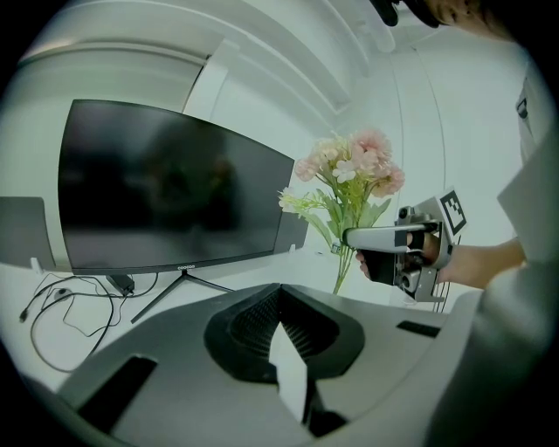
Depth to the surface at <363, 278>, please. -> 62.2 centimeters.
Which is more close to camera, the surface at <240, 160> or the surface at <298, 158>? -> The surface at <240, 160>, by the look of it.
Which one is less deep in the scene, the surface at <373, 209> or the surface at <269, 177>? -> Looks like the surface at <373, 209>.
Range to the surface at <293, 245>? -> Looks like 80.4 centimeters.
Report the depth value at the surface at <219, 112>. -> The camera is 40.2 centimeters from the surface at <219, 112>.
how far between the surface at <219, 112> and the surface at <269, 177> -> About 36.2 centimeters.
